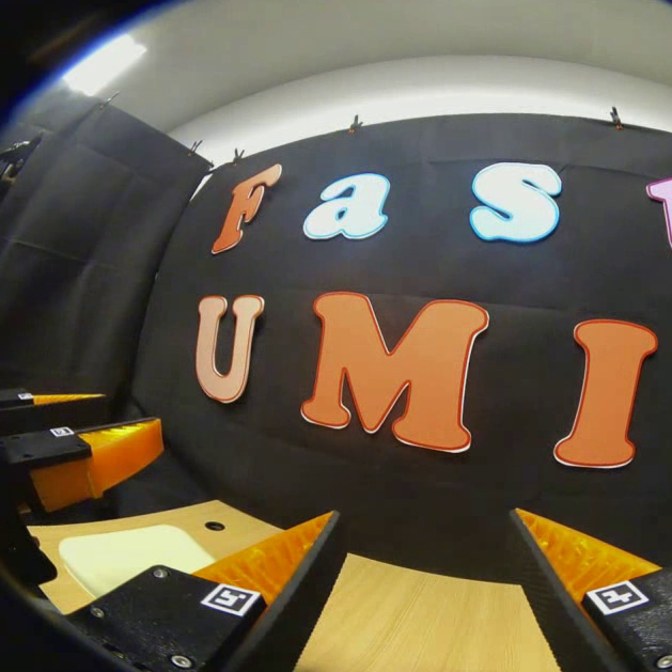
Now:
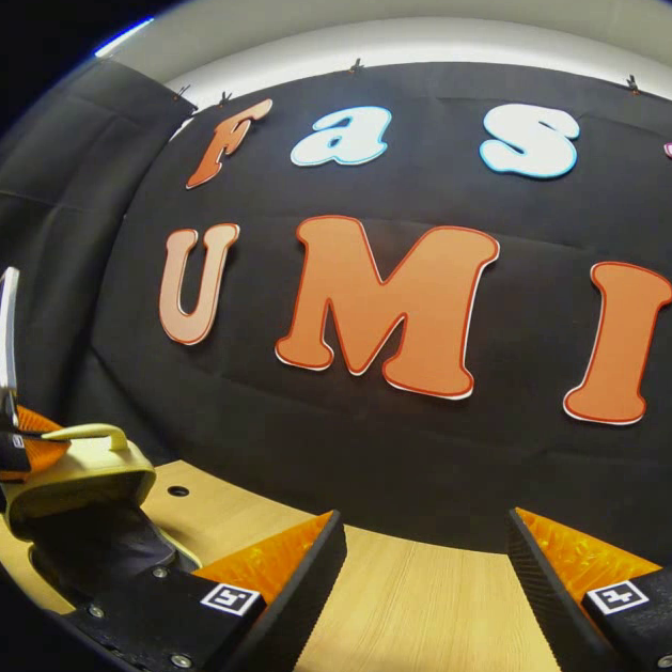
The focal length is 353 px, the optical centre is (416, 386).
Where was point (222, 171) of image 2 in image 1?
[243, 239]
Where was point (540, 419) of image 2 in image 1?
[533, 467]
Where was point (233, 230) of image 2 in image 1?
[258, 302]
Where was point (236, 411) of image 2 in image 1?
[269, 461]
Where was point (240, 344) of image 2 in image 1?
[271, 404]
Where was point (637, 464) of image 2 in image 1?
[629, 503]
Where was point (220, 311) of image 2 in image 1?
[251, 374]
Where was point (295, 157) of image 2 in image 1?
[307, 230]
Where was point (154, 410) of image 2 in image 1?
[193, 457]
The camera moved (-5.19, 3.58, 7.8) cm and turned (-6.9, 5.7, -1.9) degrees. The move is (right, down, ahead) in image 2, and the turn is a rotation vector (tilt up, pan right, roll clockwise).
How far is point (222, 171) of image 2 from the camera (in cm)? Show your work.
Same point in image 1: (243, 239)
Lens distortion: too large to triangulate
Depth ≈ 57.7 cm
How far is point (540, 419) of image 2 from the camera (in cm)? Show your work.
Same point in image 1: (533, 467)
Lens distortion: too large to triangulate
Depth ≈ 50.7 cm
